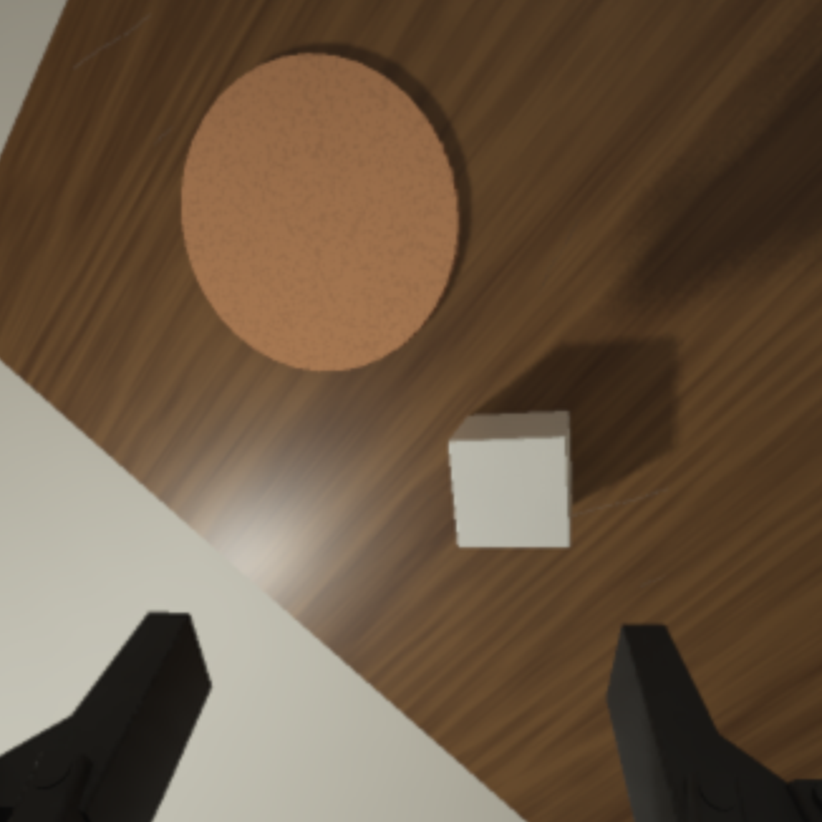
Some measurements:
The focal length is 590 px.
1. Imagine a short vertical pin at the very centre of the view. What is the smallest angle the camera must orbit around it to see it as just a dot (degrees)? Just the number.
20
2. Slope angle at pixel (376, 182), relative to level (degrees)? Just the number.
0
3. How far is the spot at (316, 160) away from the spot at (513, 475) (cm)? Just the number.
10.7
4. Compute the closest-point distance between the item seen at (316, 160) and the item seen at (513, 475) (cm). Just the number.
3.0
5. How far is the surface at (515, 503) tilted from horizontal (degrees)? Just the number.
0
